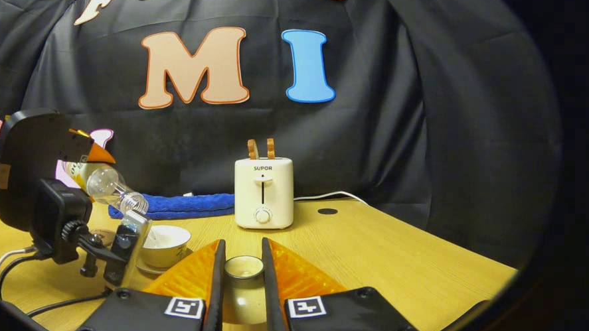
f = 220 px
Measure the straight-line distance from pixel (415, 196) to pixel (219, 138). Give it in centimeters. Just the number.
71.7

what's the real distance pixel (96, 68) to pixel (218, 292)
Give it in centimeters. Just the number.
103.4

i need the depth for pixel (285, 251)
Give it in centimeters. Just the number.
13.1

